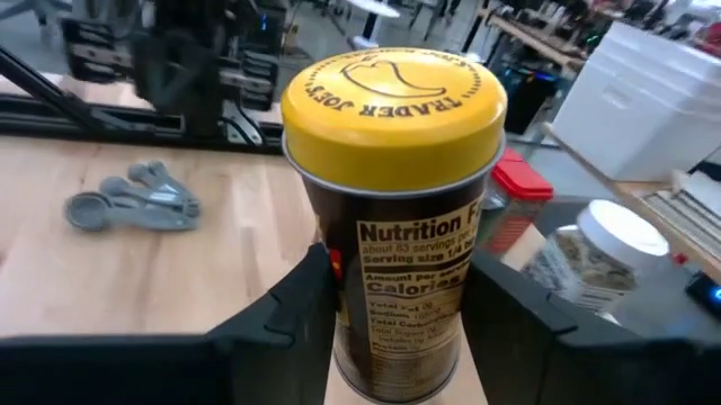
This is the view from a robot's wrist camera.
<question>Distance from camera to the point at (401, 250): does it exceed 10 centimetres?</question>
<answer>no</answer>
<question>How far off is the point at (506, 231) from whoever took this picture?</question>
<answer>~28.5 centimetres</answer>
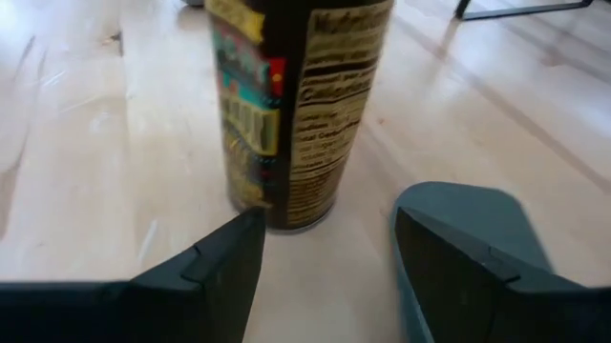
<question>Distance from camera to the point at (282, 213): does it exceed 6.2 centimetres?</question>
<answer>yes</answer>
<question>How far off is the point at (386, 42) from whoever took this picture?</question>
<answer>~24.8 centimetres</answer>
